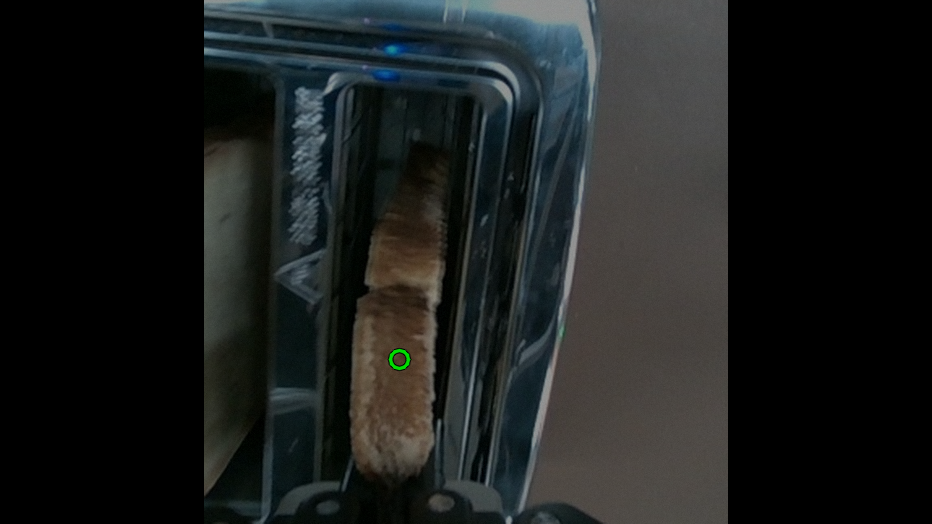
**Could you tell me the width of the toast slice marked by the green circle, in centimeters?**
1.7cm.

